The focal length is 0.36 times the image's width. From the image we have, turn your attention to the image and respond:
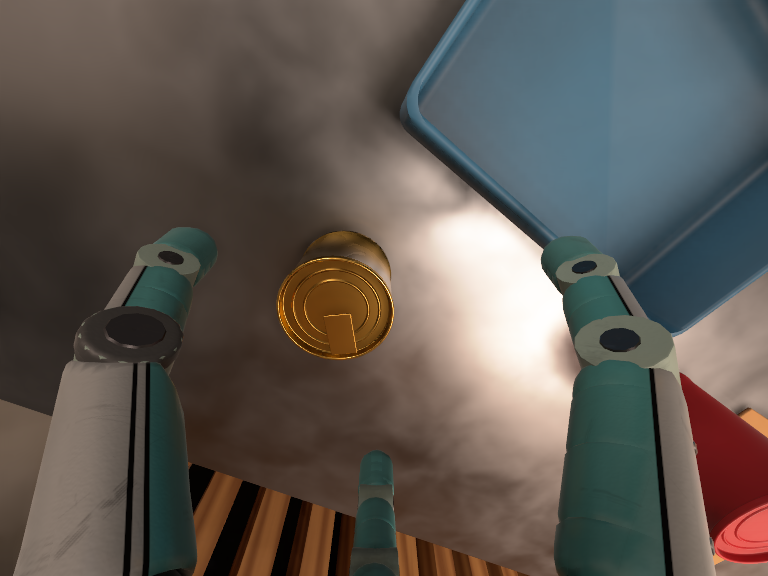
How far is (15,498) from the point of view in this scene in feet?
2.936

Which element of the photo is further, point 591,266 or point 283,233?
point 283,233

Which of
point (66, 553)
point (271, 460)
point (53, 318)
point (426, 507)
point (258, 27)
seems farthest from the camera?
point (426, 507)

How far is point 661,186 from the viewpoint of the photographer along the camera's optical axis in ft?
0.544

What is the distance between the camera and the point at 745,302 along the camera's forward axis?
0.664 ft

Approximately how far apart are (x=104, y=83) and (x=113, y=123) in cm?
1.7

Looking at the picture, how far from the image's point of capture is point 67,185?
166 mm

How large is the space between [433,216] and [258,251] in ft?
0.357

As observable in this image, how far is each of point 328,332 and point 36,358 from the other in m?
0.234

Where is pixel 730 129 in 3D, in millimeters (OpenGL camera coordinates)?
(180, 82, -154)

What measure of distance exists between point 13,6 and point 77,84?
33 millimetres

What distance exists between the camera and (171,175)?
6.48 inches

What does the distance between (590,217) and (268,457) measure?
30.7cm

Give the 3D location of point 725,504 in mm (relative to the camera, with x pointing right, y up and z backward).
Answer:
(182, -116, -159)

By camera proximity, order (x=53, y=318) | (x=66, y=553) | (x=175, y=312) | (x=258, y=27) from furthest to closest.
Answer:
1. (x=53, y=318)
2. (x=258, y=27)
3. (x=175, y=312)
4. (x=66, y=553)

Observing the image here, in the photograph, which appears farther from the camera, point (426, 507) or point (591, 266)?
point (426, 507)

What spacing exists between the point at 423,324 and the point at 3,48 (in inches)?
10.15

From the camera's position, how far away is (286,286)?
0.469 ft

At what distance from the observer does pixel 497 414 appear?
0.244 m

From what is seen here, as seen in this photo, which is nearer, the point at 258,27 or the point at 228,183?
the point at 258,27

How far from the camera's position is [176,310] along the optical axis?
7.8 cm

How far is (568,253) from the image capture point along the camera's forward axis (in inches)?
3.99

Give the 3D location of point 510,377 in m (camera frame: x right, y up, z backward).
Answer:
(0.097, -0.069, -0.228)
